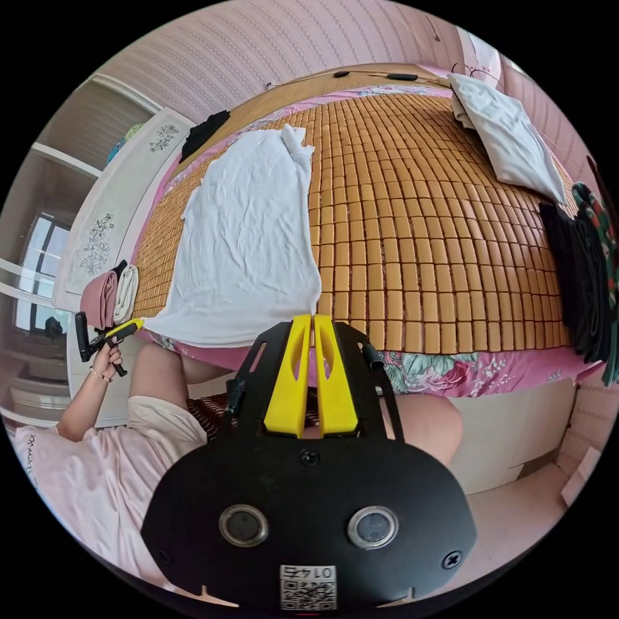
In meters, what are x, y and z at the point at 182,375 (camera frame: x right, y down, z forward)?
(-0.418, 0.198, 0.485)

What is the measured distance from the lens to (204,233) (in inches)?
16.42

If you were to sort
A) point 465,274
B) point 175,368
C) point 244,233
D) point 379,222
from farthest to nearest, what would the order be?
point 175,368
point 244,233
point 379,222
point 465,274

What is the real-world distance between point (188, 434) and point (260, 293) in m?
0.362

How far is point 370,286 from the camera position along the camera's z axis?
0.799 feet

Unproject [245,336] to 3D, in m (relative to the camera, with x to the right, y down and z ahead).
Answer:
(-0.116, 0.038, 0.307)

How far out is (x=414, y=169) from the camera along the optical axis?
23.7 centimetres

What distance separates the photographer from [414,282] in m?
0.221

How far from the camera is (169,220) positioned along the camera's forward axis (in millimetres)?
602

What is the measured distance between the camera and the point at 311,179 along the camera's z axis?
0.319 m

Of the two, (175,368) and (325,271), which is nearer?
(325,271)

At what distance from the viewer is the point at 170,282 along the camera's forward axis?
1.540ft

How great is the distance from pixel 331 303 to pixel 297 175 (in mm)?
303

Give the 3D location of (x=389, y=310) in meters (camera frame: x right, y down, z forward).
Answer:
(0.106, -0.006, 0.229)

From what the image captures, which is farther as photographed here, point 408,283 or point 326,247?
point 326,247

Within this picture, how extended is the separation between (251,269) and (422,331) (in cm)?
30.5

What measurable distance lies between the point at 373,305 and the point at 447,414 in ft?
0.620

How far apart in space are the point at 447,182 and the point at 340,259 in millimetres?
251

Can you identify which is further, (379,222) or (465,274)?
(379,222)

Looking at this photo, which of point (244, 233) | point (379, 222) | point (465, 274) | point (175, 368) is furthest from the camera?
point (175, 368)

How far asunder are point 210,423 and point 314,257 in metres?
0.435

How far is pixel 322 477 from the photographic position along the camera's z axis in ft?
0.125

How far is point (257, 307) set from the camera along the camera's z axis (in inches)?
12.16
